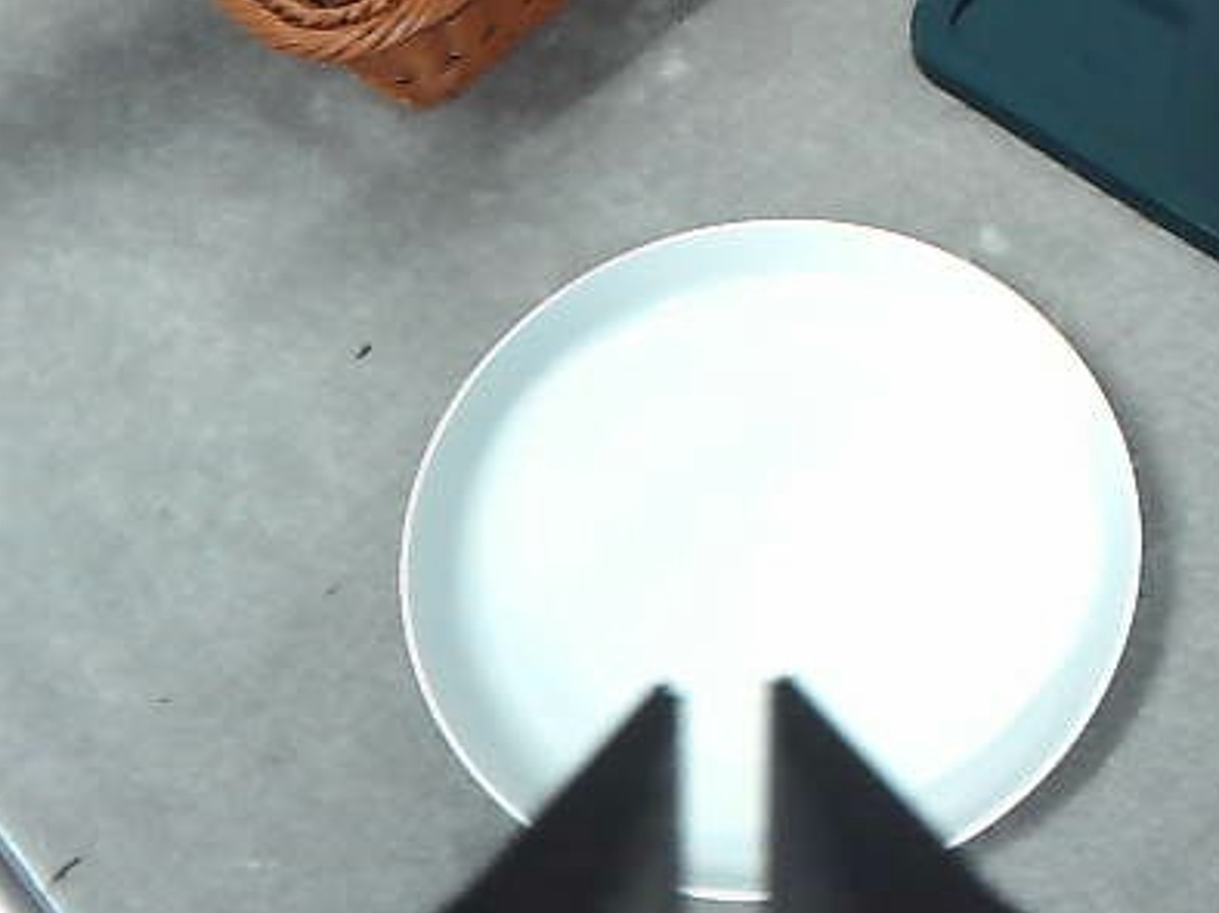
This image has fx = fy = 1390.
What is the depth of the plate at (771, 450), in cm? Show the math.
Real size ≈ 18.5 cm
Opposite edges: (412, 650), (1128, 452)
Size in the image = √((1128 − 412)² + (650 − 452)²) = 743 px
Depth = focal length × real size / size in the image = 1390 × 18.5 / 743 = 34.6 cm
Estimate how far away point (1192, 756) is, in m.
0.324
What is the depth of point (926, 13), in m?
0.443
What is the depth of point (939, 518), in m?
0.359
